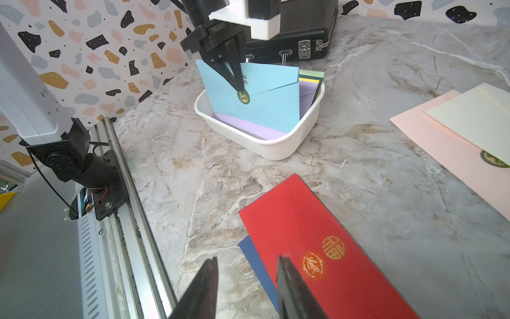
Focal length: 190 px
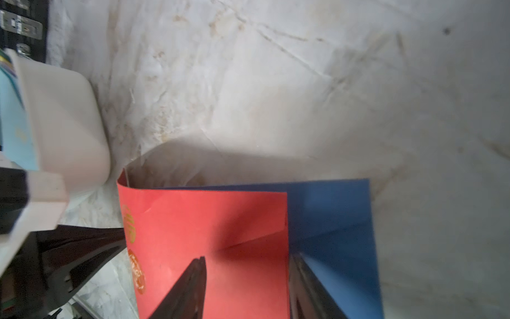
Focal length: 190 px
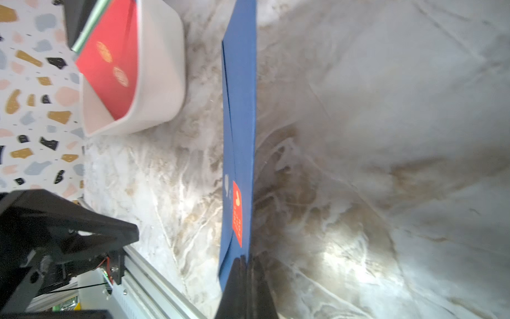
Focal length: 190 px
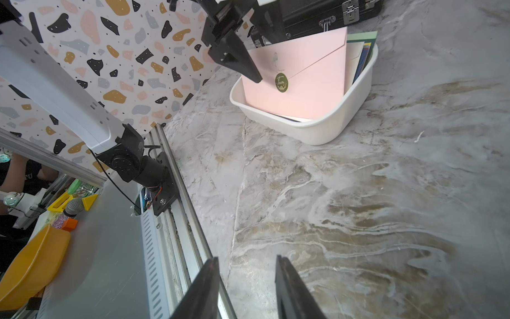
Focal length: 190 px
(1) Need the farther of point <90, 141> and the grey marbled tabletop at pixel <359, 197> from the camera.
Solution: point <90, 141>
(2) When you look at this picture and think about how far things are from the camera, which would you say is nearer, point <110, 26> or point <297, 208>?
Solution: point <297, 208>
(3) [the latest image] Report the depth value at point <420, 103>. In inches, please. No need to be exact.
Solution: 10 inches
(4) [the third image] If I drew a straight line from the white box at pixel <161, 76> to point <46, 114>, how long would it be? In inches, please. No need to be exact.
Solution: 25 inches
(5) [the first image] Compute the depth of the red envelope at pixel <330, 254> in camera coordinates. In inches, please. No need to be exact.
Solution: 9 inches
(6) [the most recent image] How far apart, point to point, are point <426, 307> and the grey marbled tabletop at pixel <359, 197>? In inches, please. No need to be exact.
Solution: 4 inches
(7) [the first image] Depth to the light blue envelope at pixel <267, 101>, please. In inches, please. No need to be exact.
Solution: 13 inches
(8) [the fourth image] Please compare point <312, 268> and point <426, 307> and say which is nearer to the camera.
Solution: point <426, 307>
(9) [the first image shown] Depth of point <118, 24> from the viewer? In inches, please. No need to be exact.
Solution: 22 inches
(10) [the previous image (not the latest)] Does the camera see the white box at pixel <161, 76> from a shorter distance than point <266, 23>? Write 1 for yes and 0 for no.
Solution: 0
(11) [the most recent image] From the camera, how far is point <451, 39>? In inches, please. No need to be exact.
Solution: 11 inches
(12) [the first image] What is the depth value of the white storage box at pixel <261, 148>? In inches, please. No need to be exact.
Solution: 12 inches
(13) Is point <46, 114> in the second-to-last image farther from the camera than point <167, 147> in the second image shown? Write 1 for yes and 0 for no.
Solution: 1
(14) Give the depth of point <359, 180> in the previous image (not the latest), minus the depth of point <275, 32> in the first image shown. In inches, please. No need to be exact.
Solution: -4 inches
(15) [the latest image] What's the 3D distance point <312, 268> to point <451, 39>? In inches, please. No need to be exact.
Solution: 14 inches
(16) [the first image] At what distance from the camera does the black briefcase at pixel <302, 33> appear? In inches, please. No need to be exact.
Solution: 17 inches
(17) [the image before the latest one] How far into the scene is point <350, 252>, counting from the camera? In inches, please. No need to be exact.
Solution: 5 inches
